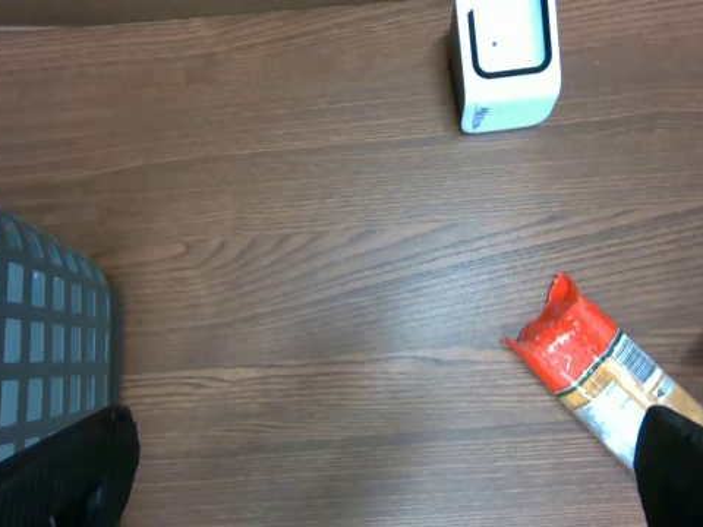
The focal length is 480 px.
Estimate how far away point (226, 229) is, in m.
0.472
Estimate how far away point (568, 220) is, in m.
0.470
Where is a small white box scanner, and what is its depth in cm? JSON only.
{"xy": [504, 30], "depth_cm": 42.5}
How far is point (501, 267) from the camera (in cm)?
46.1
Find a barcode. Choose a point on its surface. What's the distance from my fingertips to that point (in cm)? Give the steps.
Where the fingertips would meet: pixel (375, 433), depth ≈ 9.5 cm
Barcode: pixel (629, 356), depth ≈ 41.0 cm
Forward = object depth − fingertip depth = 41.0 − 9.5 = 31.5 cm
Right of the fingertips ≈ 21.7 cm
Down from the fingertips ≈ 4.5 cm
Total distance = √(forward² + right² + down²) = √(31.5² + 21.7² + 4.5²) = 38.5 cm
